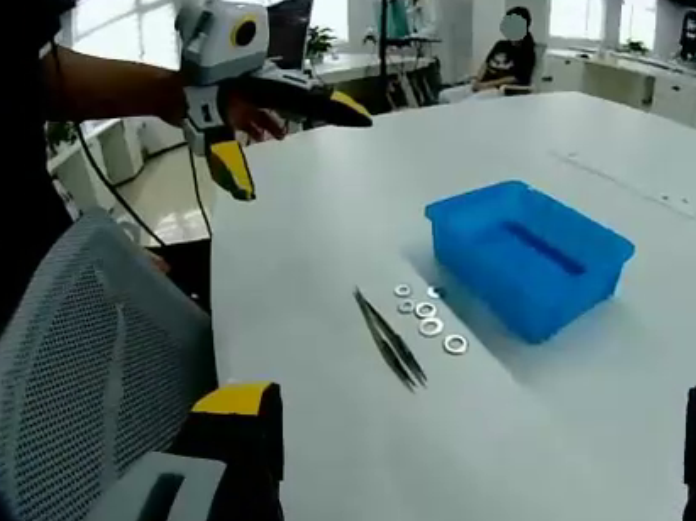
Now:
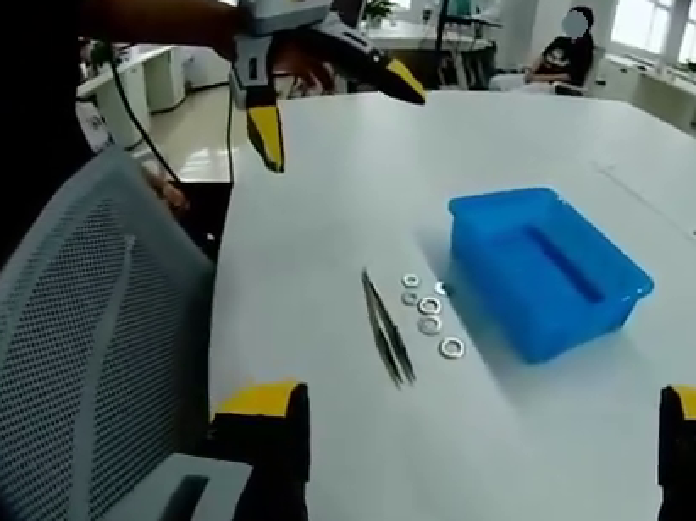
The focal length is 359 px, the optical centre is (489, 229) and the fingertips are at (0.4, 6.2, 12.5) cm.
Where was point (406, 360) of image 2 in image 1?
[415, 364]
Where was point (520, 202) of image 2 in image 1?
[493, 197]
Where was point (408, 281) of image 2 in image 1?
[401, 291]
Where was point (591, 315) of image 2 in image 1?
[581, 288]
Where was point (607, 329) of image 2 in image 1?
[599, 298]
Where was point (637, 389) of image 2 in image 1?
[641, 350]
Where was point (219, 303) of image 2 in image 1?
[220, 348]
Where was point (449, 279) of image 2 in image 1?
[439, 282]
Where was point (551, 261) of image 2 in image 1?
[532, 247]
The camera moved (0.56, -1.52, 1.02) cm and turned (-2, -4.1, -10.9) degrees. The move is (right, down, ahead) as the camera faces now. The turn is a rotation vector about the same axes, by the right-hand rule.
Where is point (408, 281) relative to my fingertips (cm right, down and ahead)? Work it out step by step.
Same point in image 1: (401, 291)
Lens distortion: small
Corrected for the turn = (401, 291) rotated by (2, 4.1, 10.9) degrees = (419, 262)
Disparity in y = 262 - 281 = -19 px
Pixels from centre = 262 - 229 = 33 px
Depth = (focal length · move down - pixels from centre · move ahead) / disparity = (359 · (-1.52) - 33 · 1.02) / (-19) = (-545.68 - 33.66) / (-19) = -579.34 / (-19) = 30.5 cm
Right of the camera ≈ -7.1 cm
Down from the camera ≈ 4.5 cm
From the fingertips = (right, down, depth) - fingertips = (-7.1, 4.5, 30.5) - (0.4, 6.2, 12.5) = (-7.5, -1.7, 18.0) cm
Is that point where the fingertips would close? no
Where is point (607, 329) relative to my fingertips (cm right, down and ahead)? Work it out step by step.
Same point in image 1: (599, 298)
Lens distortion: too large to triangulate
Depth by eye ≈ 28.7 cm
Right of the camera ≈ 10.0 cm
Down from the camera ≈ 8.5 cm
From the fingertips = (right, down, depth) - fingertips = (10.0, 8.5, 28.7) - (0.4, 6.2, 12.5) = (9.6, 2.3, 16.2) cm
Is that point where the fingertips would close? no
